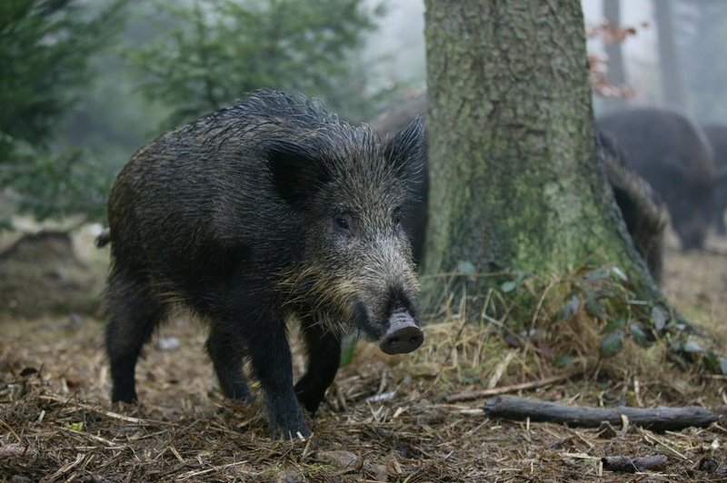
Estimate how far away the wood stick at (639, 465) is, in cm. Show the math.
Edge pixels: (602, 464), (668, 462)
Actual span ~ 28.5 cm
Span in the image = sqrt((668 - 602)**2 + (464 - 462)**2) = 66 px
Focal length ~ 800 px
Distance = focal length * actual span / span in the image = 800 * 28.5 / 66 = 345.5 cm
